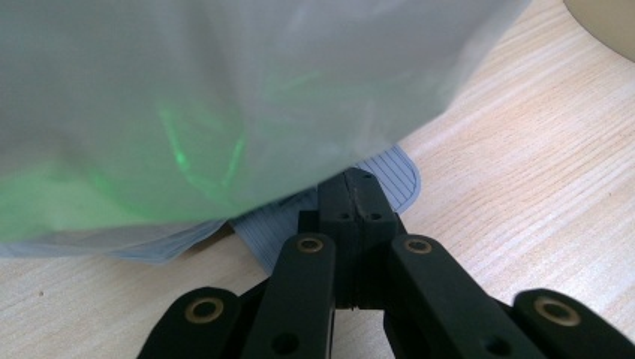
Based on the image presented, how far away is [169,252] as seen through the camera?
0.114 m

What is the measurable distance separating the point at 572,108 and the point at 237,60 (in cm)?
18.0

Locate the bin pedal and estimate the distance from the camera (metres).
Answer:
(390, 180), 0.123 metres

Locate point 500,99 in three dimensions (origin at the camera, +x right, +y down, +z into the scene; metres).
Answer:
(0.096, -0.042, 0.170)

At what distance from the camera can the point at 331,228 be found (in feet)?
0.258

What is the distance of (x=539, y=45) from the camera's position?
19.6 centimetres

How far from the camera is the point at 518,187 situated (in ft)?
0.470

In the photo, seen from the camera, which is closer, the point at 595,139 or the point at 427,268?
the point at 427,268

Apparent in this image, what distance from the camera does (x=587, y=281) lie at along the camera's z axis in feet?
0.410

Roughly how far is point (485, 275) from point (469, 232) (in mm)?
17

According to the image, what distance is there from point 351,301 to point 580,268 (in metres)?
0.106

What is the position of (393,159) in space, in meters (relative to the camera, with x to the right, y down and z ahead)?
(0.029, -0.008, 0.127)

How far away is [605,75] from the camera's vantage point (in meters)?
0.187

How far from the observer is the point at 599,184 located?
0.148 m

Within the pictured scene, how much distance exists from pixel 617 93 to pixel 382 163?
0.525ft

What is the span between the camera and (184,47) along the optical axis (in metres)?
0.077

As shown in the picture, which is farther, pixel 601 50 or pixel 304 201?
pixel 601 50

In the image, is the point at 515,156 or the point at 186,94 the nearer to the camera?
the point at 186,94
